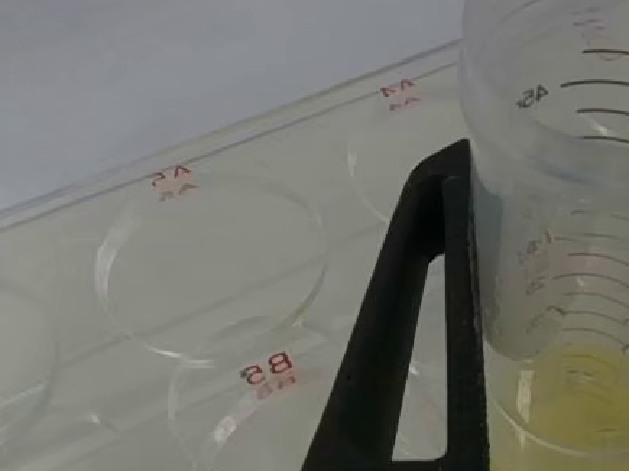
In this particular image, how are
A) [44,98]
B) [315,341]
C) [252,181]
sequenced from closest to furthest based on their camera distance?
1. [315,341]
2. [252,181]
3. [44,98]

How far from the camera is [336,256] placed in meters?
0.216

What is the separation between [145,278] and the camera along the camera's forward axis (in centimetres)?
21.9

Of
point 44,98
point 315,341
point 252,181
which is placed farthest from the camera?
point 44,98

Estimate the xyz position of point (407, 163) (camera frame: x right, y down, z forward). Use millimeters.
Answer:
(23, -18, 229)

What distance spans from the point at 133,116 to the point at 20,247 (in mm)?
43

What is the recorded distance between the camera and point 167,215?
22.9 cm

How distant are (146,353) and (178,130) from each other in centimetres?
6.2

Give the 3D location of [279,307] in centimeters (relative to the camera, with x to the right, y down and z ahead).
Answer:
(-0.6, 1.5, 21.0)

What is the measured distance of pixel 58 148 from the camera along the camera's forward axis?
24.4 cm

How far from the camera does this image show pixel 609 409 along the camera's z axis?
0.371 ft

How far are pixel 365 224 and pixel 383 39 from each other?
6.2 centimetres

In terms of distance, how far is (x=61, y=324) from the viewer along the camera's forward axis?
214mm

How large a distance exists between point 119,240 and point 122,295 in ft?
0.051

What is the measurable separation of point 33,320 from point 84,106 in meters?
0.062

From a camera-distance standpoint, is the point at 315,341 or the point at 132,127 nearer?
the point at 315,341

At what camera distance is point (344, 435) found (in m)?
0.083

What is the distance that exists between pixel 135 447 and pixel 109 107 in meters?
0.094

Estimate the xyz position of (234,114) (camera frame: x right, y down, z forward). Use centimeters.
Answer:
(-1.9, -3.1, 24.4)

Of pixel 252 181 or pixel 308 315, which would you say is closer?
pixel 308 315

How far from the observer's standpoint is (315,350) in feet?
0.661

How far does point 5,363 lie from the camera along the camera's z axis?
21.0 centimetres

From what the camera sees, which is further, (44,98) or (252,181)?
(44,98)
